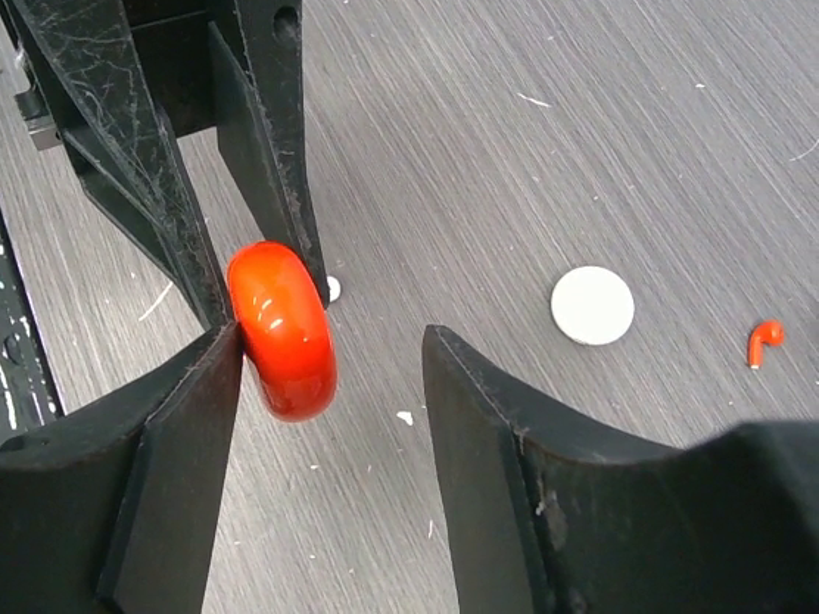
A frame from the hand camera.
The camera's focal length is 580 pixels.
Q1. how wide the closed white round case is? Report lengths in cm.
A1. roughly 5.0 centimeters

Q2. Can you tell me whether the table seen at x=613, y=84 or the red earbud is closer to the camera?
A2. the red earbud

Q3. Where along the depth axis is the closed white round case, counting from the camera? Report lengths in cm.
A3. roughly 35.5 centimeters

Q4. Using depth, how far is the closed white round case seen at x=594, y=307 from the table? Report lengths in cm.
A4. roughly 17.3 centimeters

